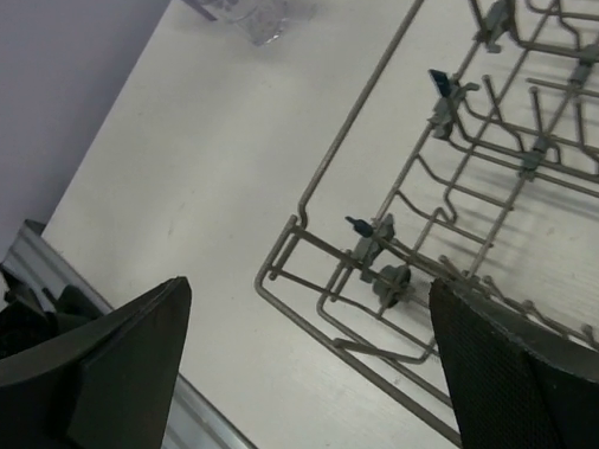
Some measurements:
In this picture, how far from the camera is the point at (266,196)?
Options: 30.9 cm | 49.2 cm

49.2 cm

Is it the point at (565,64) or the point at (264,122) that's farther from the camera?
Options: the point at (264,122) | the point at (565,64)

the point at (264,122)

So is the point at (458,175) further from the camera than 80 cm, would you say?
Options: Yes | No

No

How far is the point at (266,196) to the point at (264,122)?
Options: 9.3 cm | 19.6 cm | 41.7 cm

9.3 cm

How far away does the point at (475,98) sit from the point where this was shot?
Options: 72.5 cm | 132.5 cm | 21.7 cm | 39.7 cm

39.7 cm

